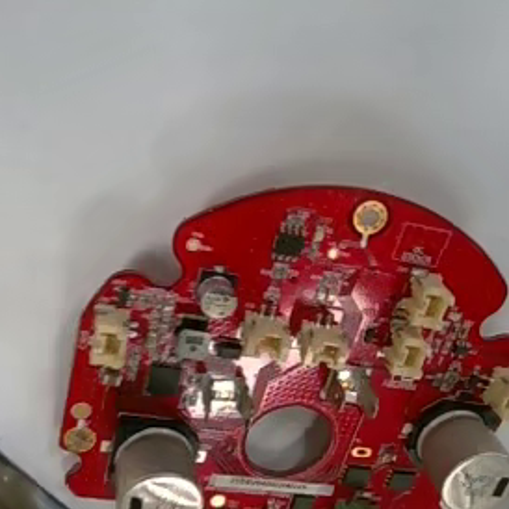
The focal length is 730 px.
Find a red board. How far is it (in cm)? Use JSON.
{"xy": [333, 270], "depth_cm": 13.1}
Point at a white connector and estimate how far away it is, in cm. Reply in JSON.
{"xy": [506, 394], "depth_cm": 14.7}
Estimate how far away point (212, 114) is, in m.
0.130
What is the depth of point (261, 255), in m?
0.128
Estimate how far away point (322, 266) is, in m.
0.130
